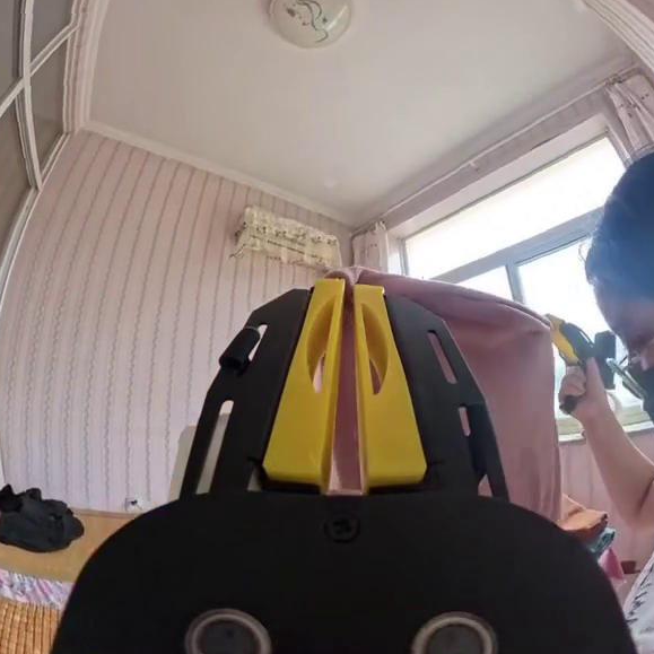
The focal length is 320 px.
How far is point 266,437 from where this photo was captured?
7.1 cm

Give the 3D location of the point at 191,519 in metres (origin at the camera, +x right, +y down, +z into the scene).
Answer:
(-0.026, 0.037, 0.053)

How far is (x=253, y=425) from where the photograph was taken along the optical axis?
0.240 feet

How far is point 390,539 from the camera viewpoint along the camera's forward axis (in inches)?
1.96

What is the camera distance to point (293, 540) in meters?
0.05

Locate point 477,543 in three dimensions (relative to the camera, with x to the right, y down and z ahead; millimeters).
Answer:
(25, 40, 47)

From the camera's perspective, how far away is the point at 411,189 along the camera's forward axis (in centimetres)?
279.7

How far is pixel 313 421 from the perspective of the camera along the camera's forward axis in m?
0.07

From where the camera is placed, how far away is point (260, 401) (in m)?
0.08

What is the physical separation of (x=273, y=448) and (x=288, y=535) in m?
0.02

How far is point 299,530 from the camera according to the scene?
0.170 feet

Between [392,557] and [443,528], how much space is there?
10 mm

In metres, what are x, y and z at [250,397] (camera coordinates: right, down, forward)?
(-0.019, 0.018, 0.078)

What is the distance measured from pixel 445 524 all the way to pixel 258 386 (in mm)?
53

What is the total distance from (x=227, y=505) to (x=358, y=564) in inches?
1.02

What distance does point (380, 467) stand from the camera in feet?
0.22

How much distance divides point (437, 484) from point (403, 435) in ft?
0.04
